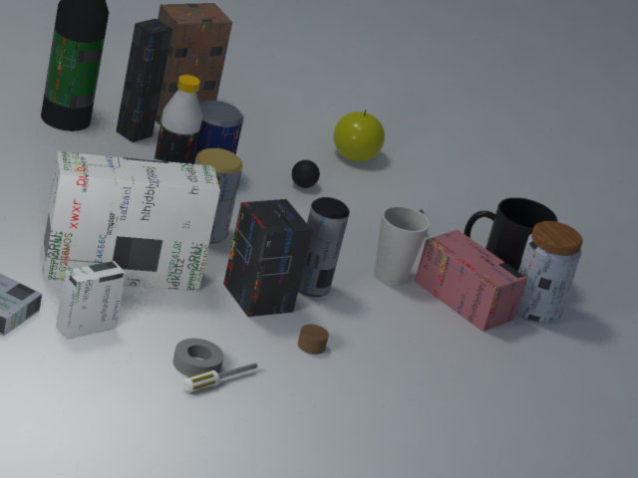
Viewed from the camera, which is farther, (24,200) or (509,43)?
(509,43)

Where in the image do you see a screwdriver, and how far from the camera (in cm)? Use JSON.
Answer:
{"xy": [211, 378], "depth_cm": 247.6}

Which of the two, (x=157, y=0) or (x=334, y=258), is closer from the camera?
(x=334, y=258)

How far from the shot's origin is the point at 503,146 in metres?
3.234

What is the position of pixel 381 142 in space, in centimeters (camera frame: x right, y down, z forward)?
(9.6, -14.9, 305.8)

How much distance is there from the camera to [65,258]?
260.6cm

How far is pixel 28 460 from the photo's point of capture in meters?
2.289

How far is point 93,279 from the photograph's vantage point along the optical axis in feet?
8.144

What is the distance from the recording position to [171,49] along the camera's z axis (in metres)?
2.988

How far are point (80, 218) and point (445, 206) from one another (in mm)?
671

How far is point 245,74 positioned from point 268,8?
280 mm

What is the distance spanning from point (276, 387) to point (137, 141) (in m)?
0.622

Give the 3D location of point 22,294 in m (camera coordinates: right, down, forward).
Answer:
(-0.379, 0.071, 2.527)

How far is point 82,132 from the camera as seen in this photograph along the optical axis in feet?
9.774

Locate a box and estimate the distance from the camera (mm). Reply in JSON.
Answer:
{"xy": [470, 280], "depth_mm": 2730}

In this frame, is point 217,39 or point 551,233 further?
point 217,39

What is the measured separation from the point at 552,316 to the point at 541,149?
1.776 ft

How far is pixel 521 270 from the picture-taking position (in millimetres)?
2767

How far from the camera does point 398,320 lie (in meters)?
2.715
